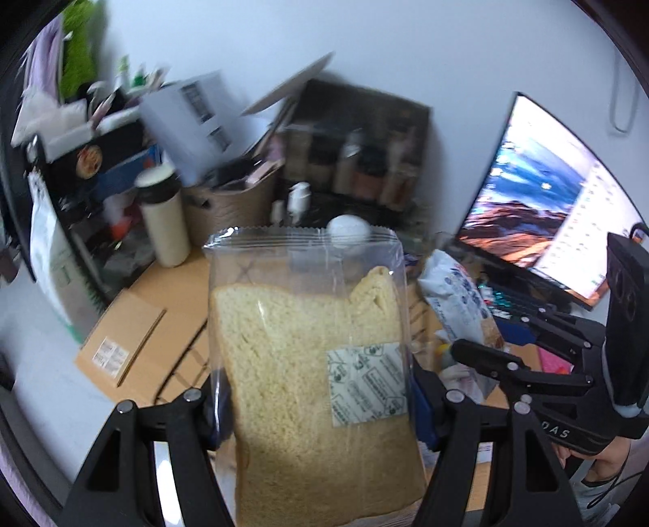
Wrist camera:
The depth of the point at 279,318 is 3.3 in.
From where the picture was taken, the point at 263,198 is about 16.5 in away.
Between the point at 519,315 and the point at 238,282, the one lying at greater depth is the point at 519,315.
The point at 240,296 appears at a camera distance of 3.4 in.
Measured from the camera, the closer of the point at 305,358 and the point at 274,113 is the point at 305,358.
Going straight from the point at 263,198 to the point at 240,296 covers 14.6 in.
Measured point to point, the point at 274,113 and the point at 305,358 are 22.3 in apart.
